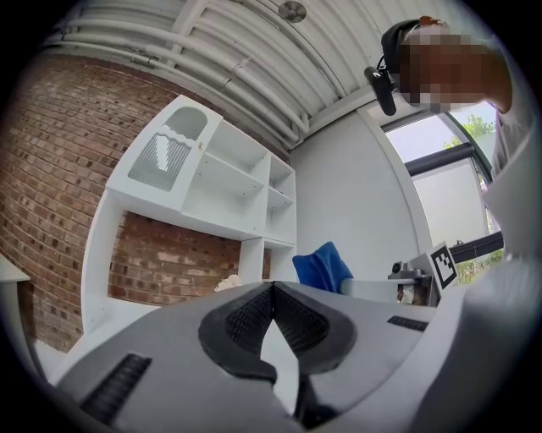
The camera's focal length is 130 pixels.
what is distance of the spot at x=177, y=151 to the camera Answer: From the look of it, the spot at x=177, y=151 is 0.448 meters from the camera.
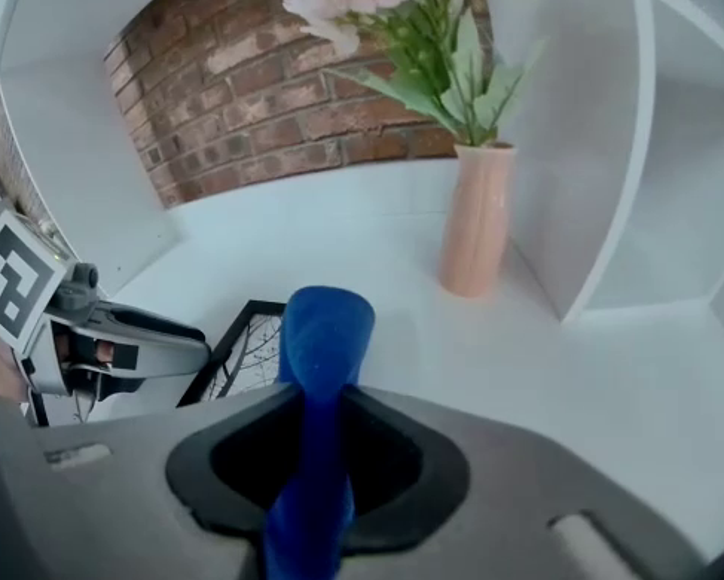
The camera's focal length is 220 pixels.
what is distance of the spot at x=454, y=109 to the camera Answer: From the look of it, the spot at x=454, y=109 is 0.115 meters from the camera.
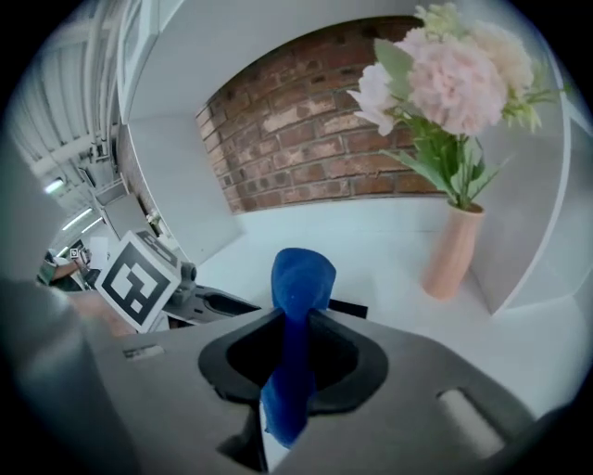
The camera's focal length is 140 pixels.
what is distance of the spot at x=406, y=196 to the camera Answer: From the look of it, the spot at x=406, y=196 is 0.318 meters from the camera.
